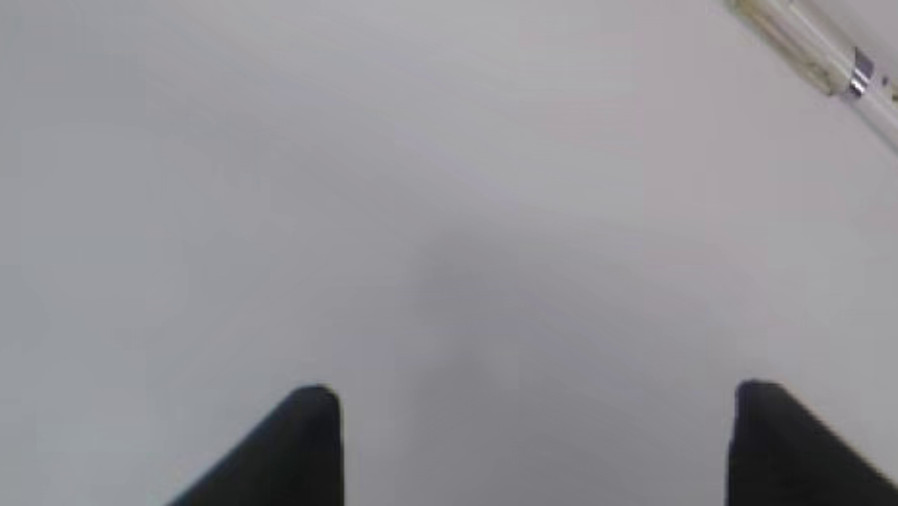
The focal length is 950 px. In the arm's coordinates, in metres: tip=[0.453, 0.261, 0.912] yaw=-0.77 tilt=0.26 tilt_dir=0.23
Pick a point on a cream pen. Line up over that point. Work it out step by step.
Cream pen: pixel (879, 98)
Spot straight below the gripper: (454, 234)
Gap right in the picture ≈ 0.119 m
Gap up in the picture ≈ 0.038 m
Picture right, in the arm's axes = (cos(yaw), sin(yaw)) = (cos(-0.77), sin(-0.77)) = (0.718, -0.696)
Picture up, in the arm's axes = (-sin(yaw), cos(yaw)) = (0.696, 0.718)
Move = gap right · picture right + gap up · picture up = 0.119 · (0.718, -0.696) + 0.038 · (0.696, 0.718) = (0.112, -0.056) m
Goal = tip + move = (0.453, 0.261) + (0.112, -0.056) = (0.565, 0.205) m
Length of the move = √(0.112² + (-0.056)²) = 0.125 m
Lined up already (within 0.02 m)? 0.125 ≥ 0.02, so no
